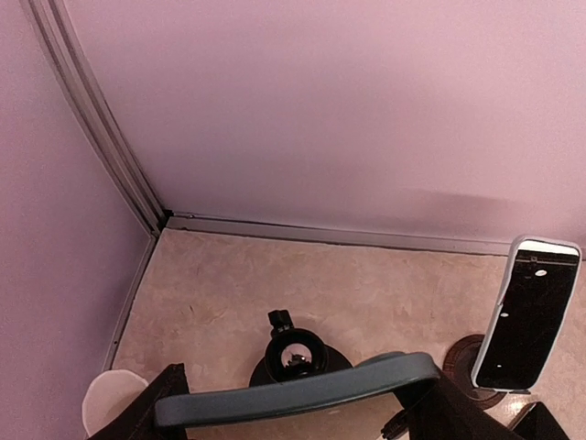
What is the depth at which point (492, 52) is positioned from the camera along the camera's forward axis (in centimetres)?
21.8

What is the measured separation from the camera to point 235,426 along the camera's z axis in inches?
2.48

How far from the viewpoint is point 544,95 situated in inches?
9.14

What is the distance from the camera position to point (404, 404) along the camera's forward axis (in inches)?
2.68

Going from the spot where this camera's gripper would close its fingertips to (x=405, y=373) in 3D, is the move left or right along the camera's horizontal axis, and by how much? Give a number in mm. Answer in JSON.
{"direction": "right", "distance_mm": 24}

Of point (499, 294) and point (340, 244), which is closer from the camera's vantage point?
point (499, 294)

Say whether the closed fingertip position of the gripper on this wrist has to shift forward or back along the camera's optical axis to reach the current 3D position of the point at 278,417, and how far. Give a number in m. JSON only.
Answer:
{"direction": "back", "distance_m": 0.031}

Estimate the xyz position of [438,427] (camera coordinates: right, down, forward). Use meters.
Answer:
(0.032, 0.046, 0.057)

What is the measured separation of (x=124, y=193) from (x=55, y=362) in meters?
0.25

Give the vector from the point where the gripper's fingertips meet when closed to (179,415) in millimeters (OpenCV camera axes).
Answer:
(-26, -8, -35)

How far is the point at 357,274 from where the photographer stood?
15.89 inches

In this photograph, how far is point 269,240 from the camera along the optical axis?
44.3 centimetres

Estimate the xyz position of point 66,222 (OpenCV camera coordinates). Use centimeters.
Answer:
(-27.2, 0.2, 32.1)

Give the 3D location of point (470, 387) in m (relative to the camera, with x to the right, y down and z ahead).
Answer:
(0.197, 0.186, 0.292)

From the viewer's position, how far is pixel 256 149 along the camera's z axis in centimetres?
36.4

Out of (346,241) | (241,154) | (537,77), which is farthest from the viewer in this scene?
(346,241)

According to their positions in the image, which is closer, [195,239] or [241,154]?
[241,154]

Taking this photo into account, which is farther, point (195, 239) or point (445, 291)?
point (195, 239)

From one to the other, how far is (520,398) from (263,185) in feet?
1.39

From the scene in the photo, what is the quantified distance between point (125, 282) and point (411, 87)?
458 mm

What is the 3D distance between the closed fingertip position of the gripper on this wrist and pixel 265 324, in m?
0.29

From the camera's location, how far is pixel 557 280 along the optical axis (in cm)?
20.9

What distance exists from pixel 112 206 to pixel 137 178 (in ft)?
0.18

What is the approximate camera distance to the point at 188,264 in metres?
0.43

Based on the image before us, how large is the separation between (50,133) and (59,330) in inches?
9.14

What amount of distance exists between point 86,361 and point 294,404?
428 millimetres

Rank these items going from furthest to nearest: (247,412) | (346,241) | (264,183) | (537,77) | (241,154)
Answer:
(346,241) > (264,183) > (241,154) > (537,77) > (247,412)
